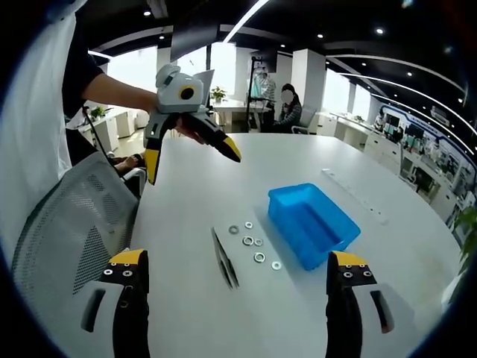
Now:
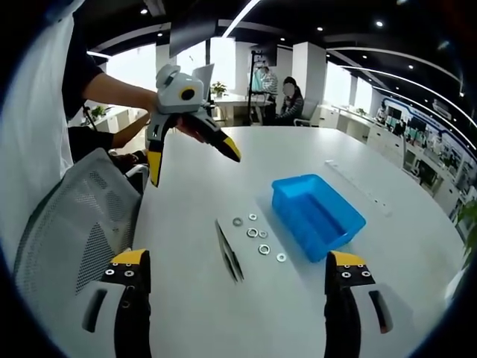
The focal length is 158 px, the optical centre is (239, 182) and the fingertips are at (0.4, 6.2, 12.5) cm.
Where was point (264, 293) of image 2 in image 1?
[259, 300]
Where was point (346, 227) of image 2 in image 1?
[341, 236]
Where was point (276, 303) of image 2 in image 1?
[270, 310]
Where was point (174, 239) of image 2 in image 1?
[171, 244]
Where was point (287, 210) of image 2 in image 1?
[283, 219]
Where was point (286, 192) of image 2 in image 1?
[282, 200]
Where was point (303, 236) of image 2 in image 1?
[299, 244]
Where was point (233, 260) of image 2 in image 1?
[228, 267]
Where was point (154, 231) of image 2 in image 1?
[151, 237]
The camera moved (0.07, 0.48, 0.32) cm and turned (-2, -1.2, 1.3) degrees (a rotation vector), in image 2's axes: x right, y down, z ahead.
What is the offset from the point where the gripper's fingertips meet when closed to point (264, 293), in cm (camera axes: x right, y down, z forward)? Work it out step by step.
Same point in image 1: (259, 300)
Lens distortion: too large to triangulate
Estimated depth ≈ 17.2 cm
Right of the camera ≈ 3.3 cm
Down from the camera ≈ 14.8 cm
Offset = (right, down, depth) - fingertips = (3.3, 14.8, 17.2) - (0.4, 6.2, 12.5) = (2.9, 8.6, 4.7) cm
Is that point where the fingertips would close? no
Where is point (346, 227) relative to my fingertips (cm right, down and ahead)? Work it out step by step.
Same point in image 1: (341, 236)
Lens distortion: too large to triangulate
Estimated depth ≈ 24.6 cm
Right of the camera ≈ 20.7 cm
Down from the camera ≈ 8.7 cm
Offset = (right, down, depth) - fingertips = (20.7, 8.7, 24.6) - (0.4, 6.2, 12.5) = (20.3, 2.5, 12.1) cm
Is that point where the fingertips would close? no
